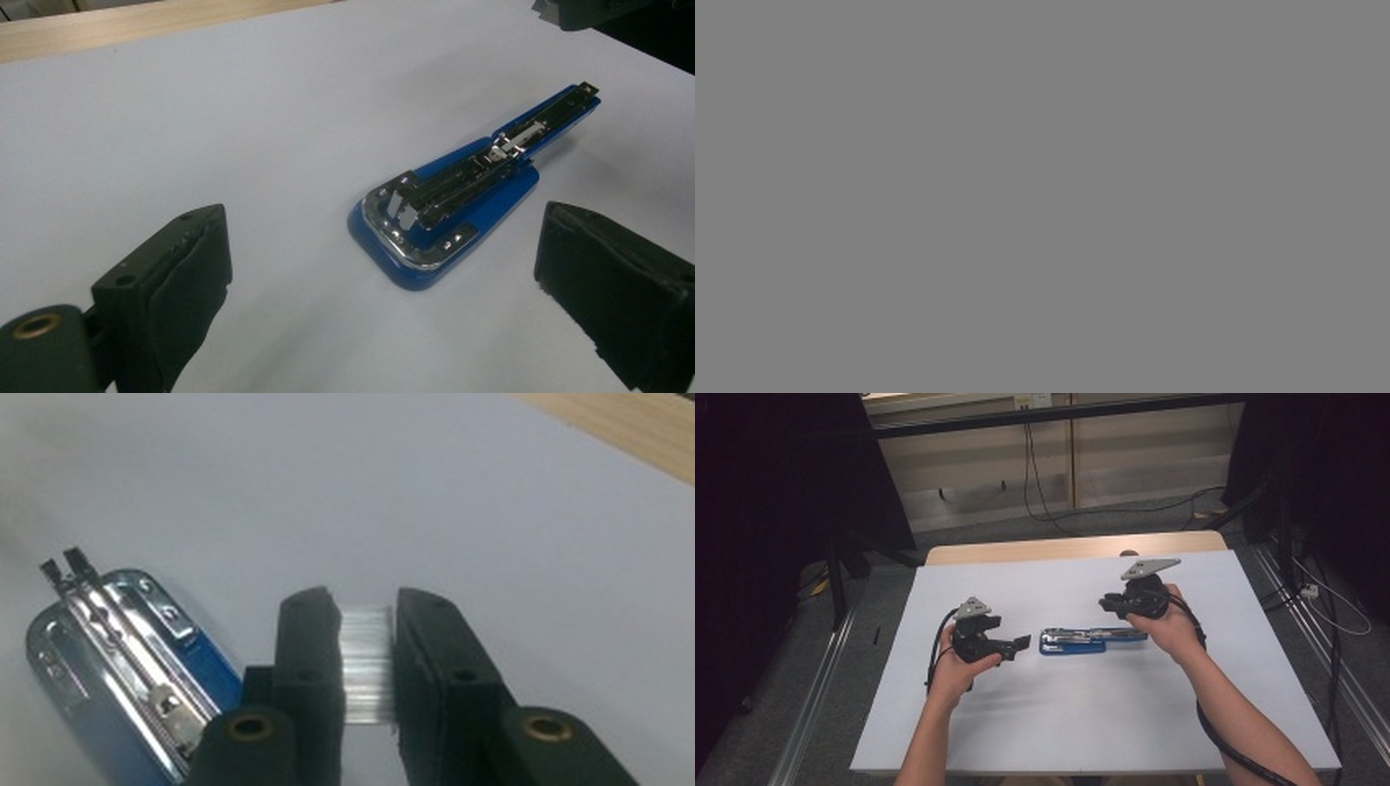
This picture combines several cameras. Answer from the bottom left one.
Please identify which of the spot at pixel (27, 554) and the open channel at pixel (122, 655) is nearest the camera.
A. the open channel at pixel (122, 655)
B. the spot at pixel (27, 554)
A
Answer this for the image: the spot at pixel (595, 499) closer to the camera than the spot at pixel (617, 710)?
A. No
B. Yes
A
Need depth of the spot at pixel (11, 428) from the camera.
A. 21 in
B. 12 in
C. 7 in
B
Find the depth of the spot at pixel (524, 470).
A. 11 in
B. 7 in
A
Work out whether the spot at pixel (307, 620) or the spot at pixel (48, 721) is the more distant one.
A. the spot at pixel (307, 620)
B. the spot at pixel (48, 721)
B
